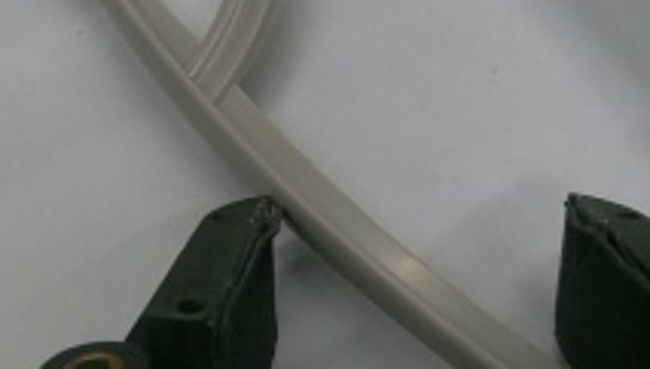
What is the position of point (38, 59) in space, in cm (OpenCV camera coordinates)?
(-5.6, -2.4, 13.2)

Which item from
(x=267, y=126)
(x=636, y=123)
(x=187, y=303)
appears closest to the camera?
(x=187, y=303)

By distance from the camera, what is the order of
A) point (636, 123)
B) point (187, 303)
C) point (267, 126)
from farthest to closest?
point (636, 123)
point (267, 126)
point (187, 303)

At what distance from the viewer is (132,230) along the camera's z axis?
11.5 cm

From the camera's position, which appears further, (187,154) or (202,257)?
(187,154)

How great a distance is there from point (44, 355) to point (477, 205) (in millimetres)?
75

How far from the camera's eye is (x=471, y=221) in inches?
4.43

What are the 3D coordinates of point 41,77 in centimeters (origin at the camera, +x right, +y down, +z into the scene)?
(-5.4, -2.0, 13.0)

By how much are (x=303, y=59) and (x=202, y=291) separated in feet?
0.227

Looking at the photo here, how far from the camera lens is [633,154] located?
117 millimetres

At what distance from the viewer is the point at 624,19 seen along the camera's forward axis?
0.131 metres

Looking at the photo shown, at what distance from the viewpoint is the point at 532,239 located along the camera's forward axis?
111 millimetres

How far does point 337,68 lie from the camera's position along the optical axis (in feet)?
0.421

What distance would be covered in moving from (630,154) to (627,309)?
0.053 meters

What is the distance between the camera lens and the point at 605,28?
0.427 feet

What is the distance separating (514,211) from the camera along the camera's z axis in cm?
11.3

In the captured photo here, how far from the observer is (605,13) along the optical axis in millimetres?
132

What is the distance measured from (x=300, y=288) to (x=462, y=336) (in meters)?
0.029

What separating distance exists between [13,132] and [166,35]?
0.132ft

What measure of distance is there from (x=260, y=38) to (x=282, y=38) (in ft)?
0.084

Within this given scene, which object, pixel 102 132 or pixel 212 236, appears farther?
pixel 102 132

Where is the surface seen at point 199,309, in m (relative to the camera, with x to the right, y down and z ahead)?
(-0.013, 0.013, 0.069)

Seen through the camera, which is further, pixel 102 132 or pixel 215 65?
pixel 102 132
